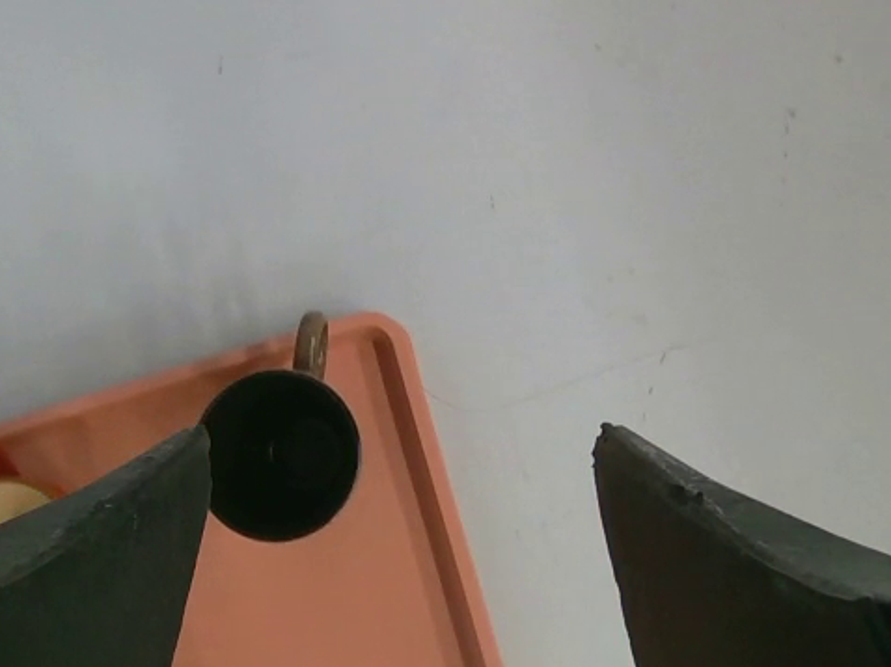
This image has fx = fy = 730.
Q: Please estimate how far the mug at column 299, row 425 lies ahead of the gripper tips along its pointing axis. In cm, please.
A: 11.5 cm
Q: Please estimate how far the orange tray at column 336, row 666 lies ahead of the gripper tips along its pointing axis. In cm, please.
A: 2.8 cm
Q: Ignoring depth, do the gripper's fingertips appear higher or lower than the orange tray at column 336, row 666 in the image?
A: higher
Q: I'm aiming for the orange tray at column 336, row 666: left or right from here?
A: left
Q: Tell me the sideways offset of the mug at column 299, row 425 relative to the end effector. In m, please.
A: 0.051 m to the left
